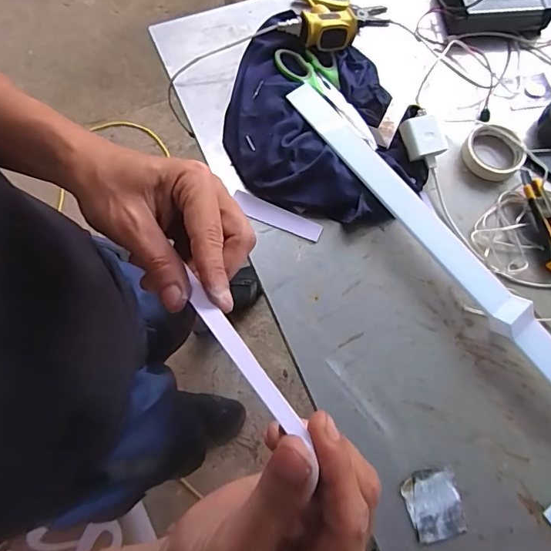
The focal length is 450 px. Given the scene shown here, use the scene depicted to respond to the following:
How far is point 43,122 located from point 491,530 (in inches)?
23.76

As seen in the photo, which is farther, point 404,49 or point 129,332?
point 404,49

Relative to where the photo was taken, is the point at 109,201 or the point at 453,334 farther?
the point at 453,334

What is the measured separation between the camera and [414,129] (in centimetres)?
62.7

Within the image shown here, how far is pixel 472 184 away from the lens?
65.4cm

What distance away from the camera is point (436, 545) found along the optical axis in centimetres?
51.2

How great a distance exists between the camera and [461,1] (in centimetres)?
71.9

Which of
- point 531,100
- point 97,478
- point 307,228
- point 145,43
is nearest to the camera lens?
point 97,478

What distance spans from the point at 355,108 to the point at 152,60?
141.2cm

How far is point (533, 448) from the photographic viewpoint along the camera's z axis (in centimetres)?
54.1

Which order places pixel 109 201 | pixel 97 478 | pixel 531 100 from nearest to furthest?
1. pixel 109 201
2. pixel 97 478
3. pixel 531 100

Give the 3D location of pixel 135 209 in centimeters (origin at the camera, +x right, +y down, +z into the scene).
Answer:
(-8.3, -4.0, 27.2)

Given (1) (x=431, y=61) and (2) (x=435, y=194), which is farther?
(1) (x=431, y=61)

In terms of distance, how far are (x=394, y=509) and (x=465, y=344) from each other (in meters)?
0.216

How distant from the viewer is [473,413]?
1.816 ft

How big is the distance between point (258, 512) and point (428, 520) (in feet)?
1.377

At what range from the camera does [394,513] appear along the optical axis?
52.0cm

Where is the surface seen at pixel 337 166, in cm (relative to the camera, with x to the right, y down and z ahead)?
(9.0, -15.7, 62.5)

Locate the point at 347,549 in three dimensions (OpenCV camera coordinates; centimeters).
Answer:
(2.9, 10.9, 18.5)

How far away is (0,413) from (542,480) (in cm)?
56.5

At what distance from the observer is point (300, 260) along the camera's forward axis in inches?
24.79

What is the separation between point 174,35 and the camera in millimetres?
745

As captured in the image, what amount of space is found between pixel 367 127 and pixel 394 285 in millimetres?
240
